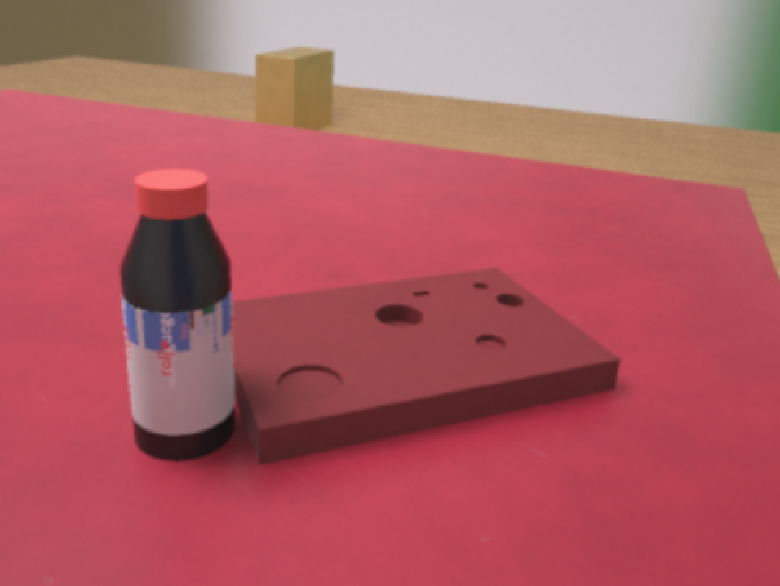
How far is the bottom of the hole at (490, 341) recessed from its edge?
0.4 centimetres
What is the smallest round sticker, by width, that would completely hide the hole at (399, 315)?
3.0 centimetres
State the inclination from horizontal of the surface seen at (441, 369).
0°
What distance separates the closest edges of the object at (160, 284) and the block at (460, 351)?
0.4 centimetres
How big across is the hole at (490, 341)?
1.7 centimetres
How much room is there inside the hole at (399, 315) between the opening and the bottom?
1.2 centimetres
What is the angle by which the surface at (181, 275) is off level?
66°
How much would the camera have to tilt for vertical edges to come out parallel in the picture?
26°
